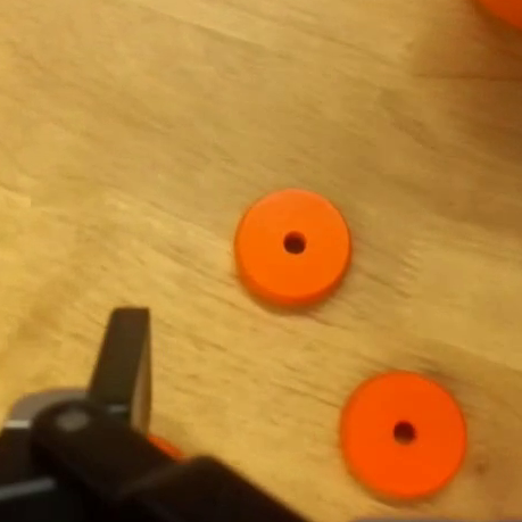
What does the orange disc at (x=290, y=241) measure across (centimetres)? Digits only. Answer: 3.6
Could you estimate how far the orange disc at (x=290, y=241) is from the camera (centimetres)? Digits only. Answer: 26.3
